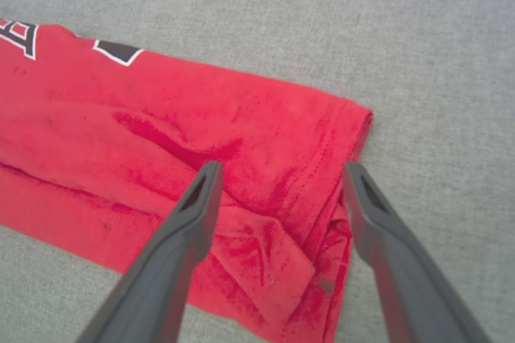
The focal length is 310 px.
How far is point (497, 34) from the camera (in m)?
0.174
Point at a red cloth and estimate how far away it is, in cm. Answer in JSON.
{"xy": [71, 125], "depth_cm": 17.6}
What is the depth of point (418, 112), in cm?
16.3
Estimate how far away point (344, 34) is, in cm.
18.7
